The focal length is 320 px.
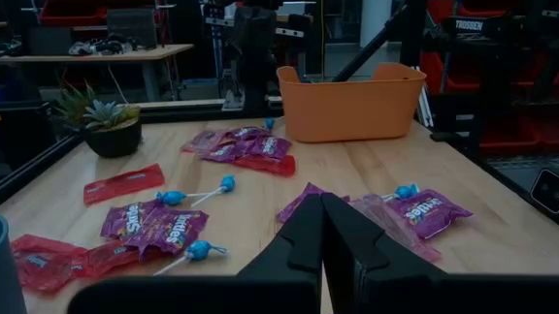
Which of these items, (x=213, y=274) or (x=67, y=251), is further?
(x=67, y=251)

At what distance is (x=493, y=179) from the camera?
45.5 cm

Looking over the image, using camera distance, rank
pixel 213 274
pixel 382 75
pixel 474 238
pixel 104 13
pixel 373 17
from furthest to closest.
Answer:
1. pixel 373 17
2. pixel 104 13
3. pixel 382 75
4. pixel 474 238
5. pixel 213 274

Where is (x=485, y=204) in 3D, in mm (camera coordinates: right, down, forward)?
(271, 62, 404)

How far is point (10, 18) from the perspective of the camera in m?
3.18

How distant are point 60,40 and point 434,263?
10.124 ft

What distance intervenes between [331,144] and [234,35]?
0.853 ft

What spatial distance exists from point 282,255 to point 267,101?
701 mm

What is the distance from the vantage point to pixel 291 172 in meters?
0.50

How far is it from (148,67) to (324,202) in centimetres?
293.5

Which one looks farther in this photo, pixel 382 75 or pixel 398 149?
pixel 382 75

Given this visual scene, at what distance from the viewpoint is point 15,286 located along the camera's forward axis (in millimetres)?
211

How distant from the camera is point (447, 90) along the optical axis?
1.55 metres

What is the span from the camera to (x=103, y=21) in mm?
3098

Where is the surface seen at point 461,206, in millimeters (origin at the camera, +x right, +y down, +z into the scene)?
(236, 65, 400)

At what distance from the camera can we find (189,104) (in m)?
0.81

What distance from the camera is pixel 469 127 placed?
2.592ft

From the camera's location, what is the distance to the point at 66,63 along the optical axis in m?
2.44

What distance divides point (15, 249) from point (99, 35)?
333.9cm

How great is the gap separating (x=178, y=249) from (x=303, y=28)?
1.396ft

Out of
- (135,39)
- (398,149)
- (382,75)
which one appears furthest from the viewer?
(135,39)

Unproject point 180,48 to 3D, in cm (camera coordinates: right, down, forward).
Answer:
(-85.1, -93.7, 271.8)
